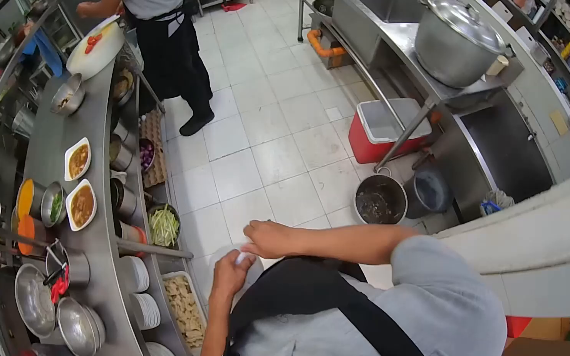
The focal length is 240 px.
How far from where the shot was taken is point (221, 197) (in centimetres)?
148.5

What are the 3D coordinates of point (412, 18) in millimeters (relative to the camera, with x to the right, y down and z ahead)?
(740, -935, 1012)

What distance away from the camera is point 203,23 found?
2.096 m

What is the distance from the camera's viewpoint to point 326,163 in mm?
1521

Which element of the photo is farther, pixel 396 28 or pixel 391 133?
pixel 391 133

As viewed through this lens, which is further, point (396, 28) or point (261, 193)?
point (261, 193)

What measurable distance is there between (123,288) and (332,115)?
1.569m

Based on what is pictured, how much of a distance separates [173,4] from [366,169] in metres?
1.464

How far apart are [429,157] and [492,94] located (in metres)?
0.584

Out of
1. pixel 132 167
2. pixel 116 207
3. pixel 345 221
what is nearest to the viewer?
pixel 116 207

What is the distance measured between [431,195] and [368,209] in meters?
0.438

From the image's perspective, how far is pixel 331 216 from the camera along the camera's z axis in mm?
1425

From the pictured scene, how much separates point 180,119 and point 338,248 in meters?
1.658

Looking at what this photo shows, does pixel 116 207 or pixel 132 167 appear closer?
pixel 116 207

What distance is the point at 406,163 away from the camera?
1500 mm

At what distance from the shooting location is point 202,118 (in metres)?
1.593

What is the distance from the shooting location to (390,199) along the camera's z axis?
1.400 m

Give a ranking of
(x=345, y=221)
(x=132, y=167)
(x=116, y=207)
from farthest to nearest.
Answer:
1. (x=345, y=221)
2. (x=132, y=167)
3. (x=116, y=207)

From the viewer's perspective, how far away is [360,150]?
137.2cm

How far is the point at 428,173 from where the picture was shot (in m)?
1.291

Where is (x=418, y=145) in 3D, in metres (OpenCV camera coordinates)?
(0.912, -0.221, 1.444)

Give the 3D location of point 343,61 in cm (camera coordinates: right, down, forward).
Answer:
(48.0, -96.7, 176.3)

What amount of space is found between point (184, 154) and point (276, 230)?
134.8 cm
